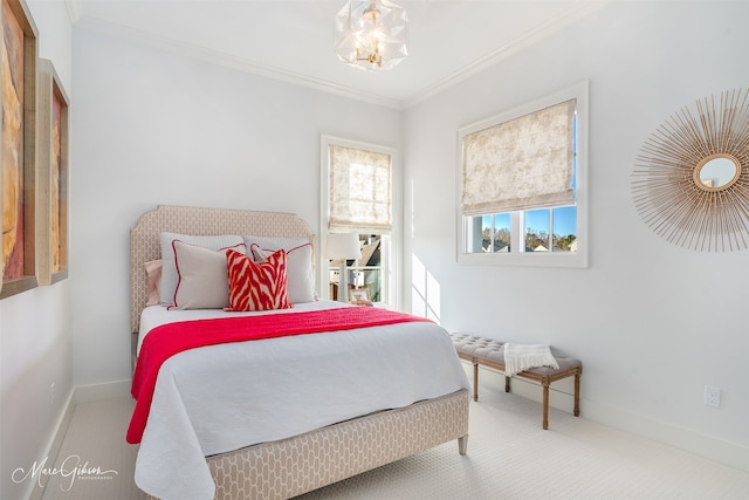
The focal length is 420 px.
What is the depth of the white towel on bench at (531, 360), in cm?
278.9
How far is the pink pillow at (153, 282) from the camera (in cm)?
317.0
